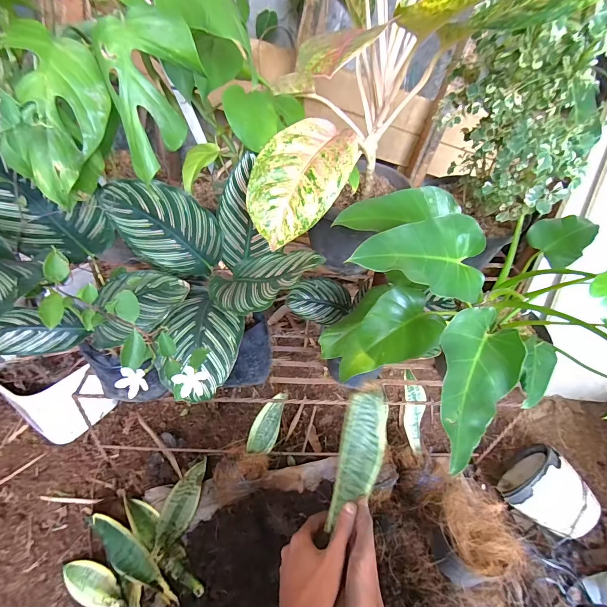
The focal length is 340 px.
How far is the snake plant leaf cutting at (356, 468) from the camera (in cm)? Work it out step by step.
Endpoints: (354, 392), (330, 533)
True span ≈ 19.9 cm
Span in pixels = √((354 − 330)² + (533 − 392)²) = 143 px
Distance = focal length × true span / span in pixels = 340 × 19.9 / 143 = 47.3 cm
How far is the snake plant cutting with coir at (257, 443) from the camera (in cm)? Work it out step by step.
Endpoints: (287, 397), (214, 489)
True span ≈ 28.5 cm
Span in pixels = √((287 − 214)² + (489 − 397)²) = 117 px
Distance = focal length × true span / span in pixels = 340 × 28.5 / 117 = 82.8 cm
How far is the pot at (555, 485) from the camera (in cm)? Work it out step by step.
Endpoints: (512, 461), (596, 526)
True span ≈ 25.7 cm
Span in pixels = √((596 − 512)² + (526 − 461)²) = 106 px
Distance = focal length × true span / span in pixels = 340 × 25.7 / 106 = 82.4 cm
